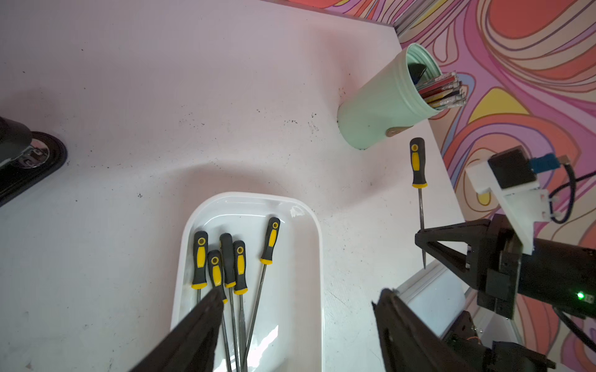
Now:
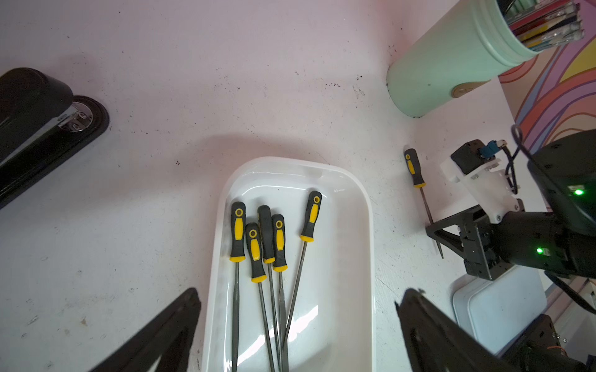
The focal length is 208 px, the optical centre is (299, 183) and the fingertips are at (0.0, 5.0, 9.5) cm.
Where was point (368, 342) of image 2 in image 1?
[318, 352]
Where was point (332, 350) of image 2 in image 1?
[289, 363]
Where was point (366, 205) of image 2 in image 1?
[317, 230]
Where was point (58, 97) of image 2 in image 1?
[18, 140]
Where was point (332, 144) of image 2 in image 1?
[290, 174]
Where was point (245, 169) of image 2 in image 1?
[209, 204]
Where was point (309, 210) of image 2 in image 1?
[268, 235]
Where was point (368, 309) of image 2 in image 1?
[318, 322]
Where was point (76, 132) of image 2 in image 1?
[29, 169]
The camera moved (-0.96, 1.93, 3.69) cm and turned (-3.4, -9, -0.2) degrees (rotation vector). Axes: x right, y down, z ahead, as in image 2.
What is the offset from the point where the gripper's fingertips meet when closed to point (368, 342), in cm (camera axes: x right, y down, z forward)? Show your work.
In image 1: (318, 352)
Lens distortion: small
Without the rotation = (318, 352) rotated by (3.4, 9, 0.2) degrees = (350, 337)
Disparity in x = 350 - 368 = -18 px
Pixels from centre = 350 - 299 = 51 px
Depth = (focal length · move right - pixels from centre · move ahead) / disparity = (208 · (-0.96) - 51 · 3.69) / (-18) = (-199.68 - 188.19) / (-18) = -387.87 / (-18) = 21.5 cm
Right of the camera ≈ 7.2 cm
Down from the camera ≈ 15.4 cm
From the fingertips = (right, down, depth) - fingertips = (7.2, 15.4, 21.5) - (0.0, 5.0, 9.5) = (7.2, 10.4, 12.0) cm
Would closing now pinch that exact spot? no
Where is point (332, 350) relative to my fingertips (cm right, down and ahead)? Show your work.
In image 1: (289, 363)
Lens distortion: small, but non-square pixels can throw off triangulation
Depth by eye ≈ 26.0 cm
Right of the camera ≈ 4.2 cm
Down from the camera ≈ 19.6 cm
From the fingertips = (right, down, depth) - fingertips = (4.2, 19.6, 26.0) - (0.0, 5.0, 9.5) = (4.2, 14.6, 16.5) cm
Would closing now pinch that exact spot? no
